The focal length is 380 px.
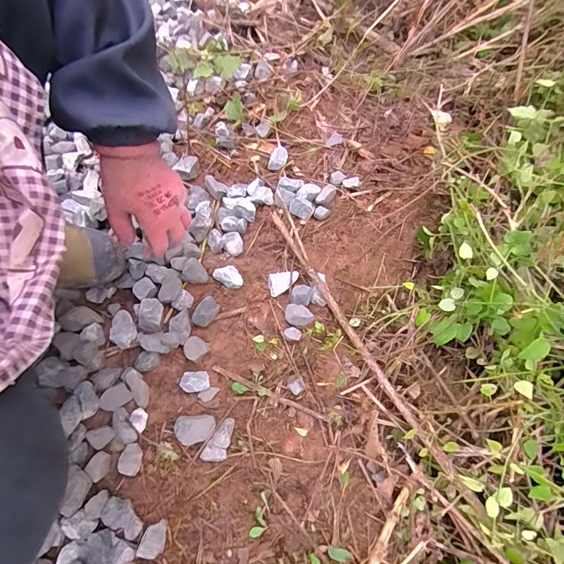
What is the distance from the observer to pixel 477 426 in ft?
1.615

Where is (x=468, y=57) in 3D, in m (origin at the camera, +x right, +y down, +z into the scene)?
(0.421, -0.506, 0.862)

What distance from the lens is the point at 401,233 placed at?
2.012 feet

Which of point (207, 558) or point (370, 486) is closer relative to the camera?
point (207, 558)

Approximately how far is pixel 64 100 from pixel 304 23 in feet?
2.586

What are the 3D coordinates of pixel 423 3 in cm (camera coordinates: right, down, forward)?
(32.6, -64.3, 88.2)

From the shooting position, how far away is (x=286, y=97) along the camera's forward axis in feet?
2.543

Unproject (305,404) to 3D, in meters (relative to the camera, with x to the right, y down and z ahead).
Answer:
(0.030, 0.157, 0.490)

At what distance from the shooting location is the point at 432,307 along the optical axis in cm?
50.7

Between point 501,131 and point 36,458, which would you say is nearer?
point 36,458

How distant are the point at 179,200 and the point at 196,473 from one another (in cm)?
31.2

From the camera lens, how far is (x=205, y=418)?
458mm

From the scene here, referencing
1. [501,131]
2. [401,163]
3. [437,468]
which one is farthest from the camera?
[401,163]

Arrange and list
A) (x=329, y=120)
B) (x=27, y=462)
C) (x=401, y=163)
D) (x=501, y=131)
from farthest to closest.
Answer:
1. (x=329, y=120)
2. (x=401, y=163)
3. (x=501, y=131)
4. (x=27, y=462)

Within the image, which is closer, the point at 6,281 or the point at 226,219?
the point at 6,281

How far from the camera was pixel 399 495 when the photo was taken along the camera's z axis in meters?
0.460

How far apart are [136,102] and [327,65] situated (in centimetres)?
62.9

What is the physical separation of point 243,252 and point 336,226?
0.513ft

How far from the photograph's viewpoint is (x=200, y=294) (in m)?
0.552

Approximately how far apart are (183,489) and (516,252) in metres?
0.449

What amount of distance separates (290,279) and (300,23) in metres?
0.699

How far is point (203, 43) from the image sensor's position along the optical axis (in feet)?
2.673

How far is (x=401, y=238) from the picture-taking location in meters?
0.610
